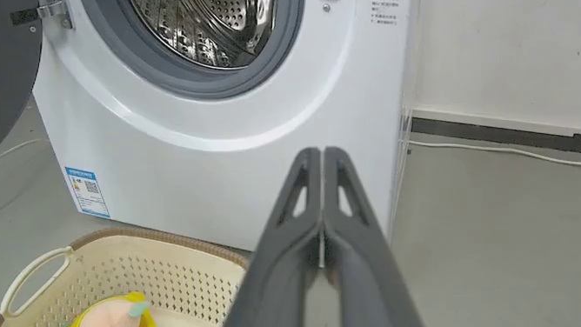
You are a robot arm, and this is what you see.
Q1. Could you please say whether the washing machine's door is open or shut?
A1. The washing machine's door is open.

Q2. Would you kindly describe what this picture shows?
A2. A gripper points towards a white front-loading washing machine on a grey floor, with a cream basket holding a yellow and pink item in front of it.

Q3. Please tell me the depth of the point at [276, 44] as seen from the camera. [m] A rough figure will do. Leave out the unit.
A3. 0.55

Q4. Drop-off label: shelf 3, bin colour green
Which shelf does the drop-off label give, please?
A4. Shelf 3

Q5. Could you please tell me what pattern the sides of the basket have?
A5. Rows of small holes

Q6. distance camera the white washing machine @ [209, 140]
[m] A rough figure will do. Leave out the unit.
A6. 0.67

